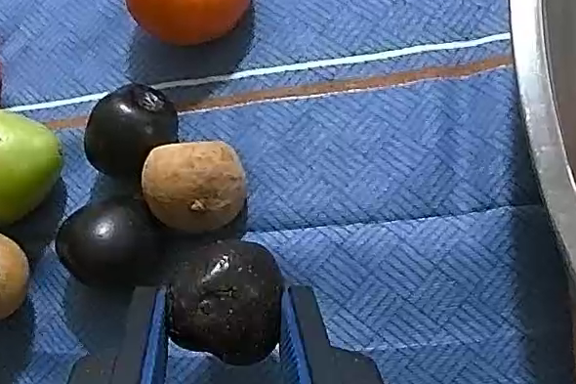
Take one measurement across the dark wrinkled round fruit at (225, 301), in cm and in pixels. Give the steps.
Actual size ~ 2.6 cm
Edge pixels: (225, 239), (225, 362)
Apparent size = 362 - 239 = 123 px
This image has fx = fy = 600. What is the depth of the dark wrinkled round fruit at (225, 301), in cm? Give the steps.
Depth = focal length * actual size / apparent size = 600 * 2.6 / 123 = 12.7 cm
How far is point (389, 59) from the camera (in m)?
0.160
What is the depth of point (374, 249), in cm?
14.6
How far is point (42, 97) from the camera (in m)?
0.191
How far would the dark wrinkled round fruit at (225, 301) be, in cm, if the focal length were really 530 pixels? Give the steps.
Depth = focal length * actual size / apparent size = 530 * 2.6 / 123 = 11.2 cm
